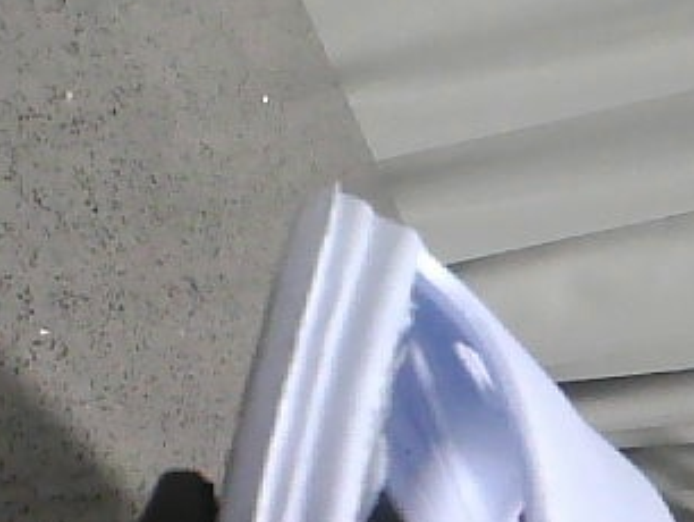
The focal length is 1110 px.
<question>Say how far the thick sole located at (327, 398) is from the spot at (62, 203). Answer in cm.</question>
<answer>25.9cm.</answer>
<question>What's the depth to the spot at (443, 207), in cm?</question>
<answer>78.8cm.</answer>
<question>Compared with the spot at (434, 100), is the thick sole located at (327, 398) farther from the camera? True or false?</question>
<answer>False.</answer>
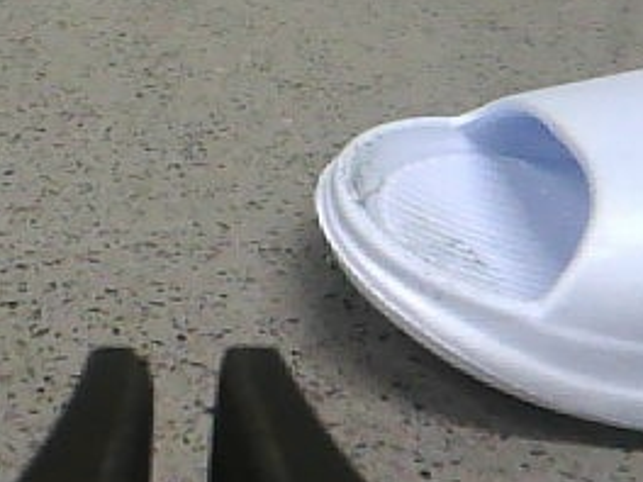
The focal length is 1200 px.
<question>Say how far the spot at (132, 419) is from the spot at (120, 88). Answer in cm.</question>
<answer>25.7cm.</answer>
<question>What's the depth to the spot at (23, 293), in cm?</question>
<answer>25.7cm.</answer>
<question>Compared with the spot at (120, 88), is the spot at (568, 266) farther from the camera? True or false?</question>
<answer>False.</answer>
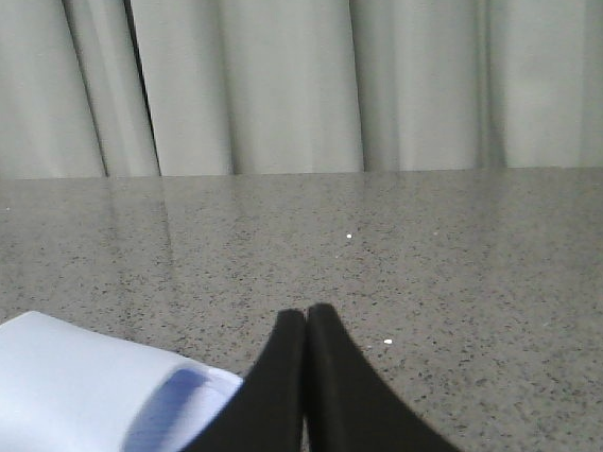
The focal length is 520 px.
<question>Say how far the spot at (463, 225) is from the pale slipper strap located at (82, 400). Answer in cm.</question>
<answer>34.7cm.</answer>
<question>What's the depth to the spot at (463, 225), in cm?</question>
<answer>45.7cm.</answer>
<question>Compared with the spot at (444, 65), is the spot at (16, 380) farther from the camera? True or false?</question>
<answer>False.</answer>
